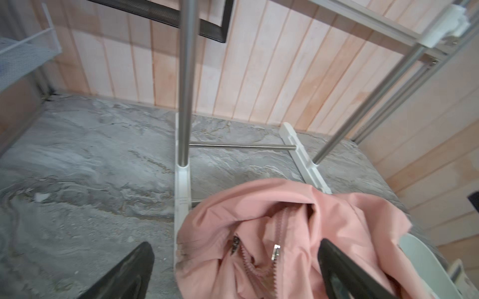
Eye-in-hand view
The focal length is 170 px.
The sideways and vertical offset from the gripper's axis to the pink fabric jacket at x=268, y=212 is 4.6 cm right and 8.4 cm down.
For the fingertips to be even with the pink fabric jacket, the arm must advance 10.8 cm.
